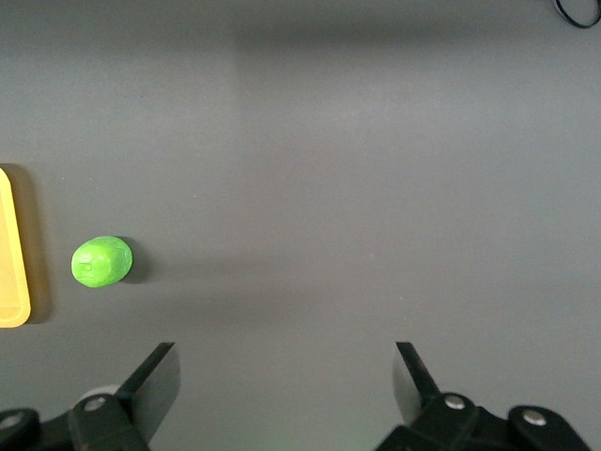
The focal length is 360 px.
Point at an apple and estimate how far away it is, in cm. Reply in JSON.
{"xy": [101, 262], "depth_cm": 52.5}
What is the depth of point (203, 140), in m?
0.546
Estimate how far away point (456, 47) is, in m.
0.515
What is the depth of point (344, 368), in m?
0.616
